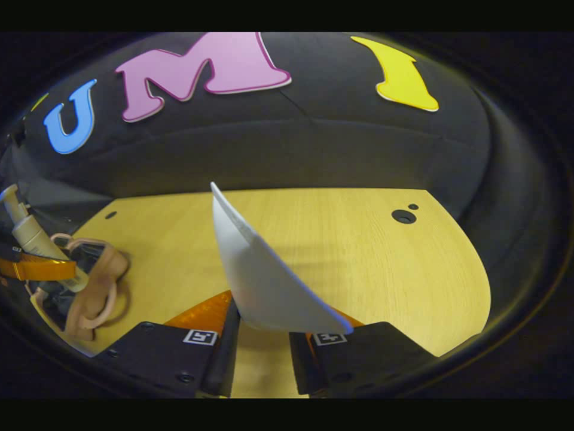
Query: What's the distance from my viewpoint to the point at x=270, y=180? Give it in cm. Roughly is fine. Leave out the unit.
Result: 45
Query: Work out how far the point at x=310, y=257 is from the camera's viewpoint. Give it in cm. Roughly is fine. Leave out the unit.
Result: 27
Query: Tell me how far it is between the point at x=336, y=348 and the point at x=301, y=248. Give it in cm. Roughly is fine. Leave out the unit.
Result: 23
